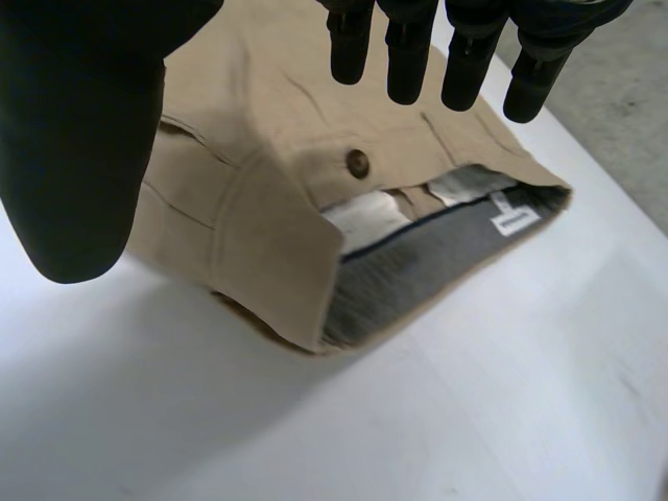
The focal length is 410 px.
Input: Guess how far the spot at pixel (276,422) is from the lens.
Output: around 15.7 cm
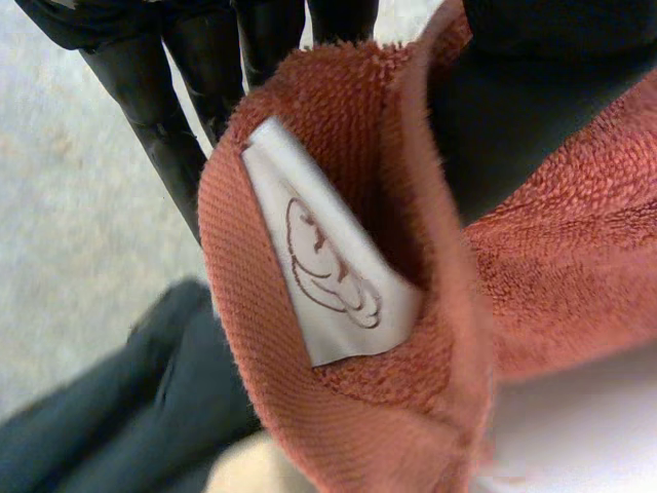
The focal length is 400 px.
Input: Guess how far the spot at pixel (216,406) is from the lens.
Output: around 20.9 cm
